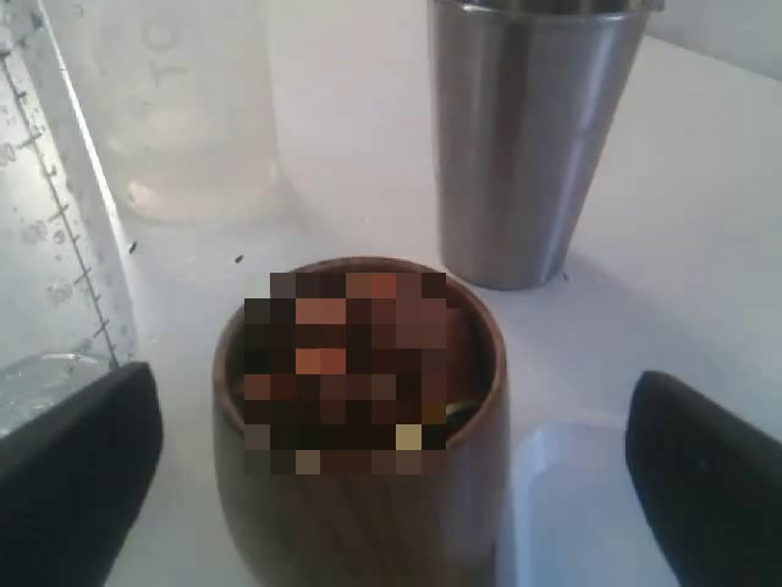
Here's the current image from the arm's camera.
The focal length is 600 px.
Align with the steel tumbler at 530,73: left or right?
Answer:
right
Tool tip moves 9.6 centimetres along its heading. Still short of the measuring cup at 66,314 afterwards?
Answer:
no
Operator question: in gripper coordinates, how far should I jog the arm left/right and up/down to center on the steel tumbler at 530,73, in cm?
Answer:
4.5 centimetres to the right / 6.4 centimetres up
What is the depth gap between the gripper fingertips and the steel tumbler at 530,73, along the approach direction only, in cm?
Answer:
10.1 centimetres
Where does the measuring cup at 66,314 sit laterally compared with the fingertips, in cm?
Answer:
9.5 centimetres to the left
